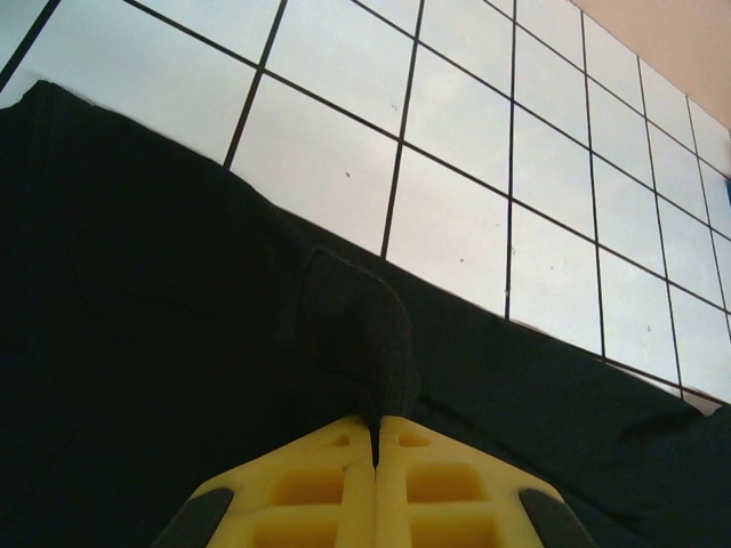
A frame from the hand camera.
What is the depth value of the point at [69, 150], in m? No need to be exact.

Looks like 0.19 meters.

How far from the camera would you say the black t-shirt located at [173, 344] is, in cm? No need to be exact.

It's 19 centimeters away.

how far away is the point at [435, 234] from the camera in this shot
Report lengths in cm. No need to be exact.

Around 29 centimeters.

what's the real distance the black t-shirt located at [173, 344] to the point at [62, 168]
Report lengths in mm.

Estimated: 85 millimeters.

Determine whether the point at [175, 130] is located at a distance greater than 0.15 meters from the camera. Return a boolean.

True

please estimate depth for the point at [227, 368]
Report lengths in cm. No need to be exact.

Approximately 20 centimeters.

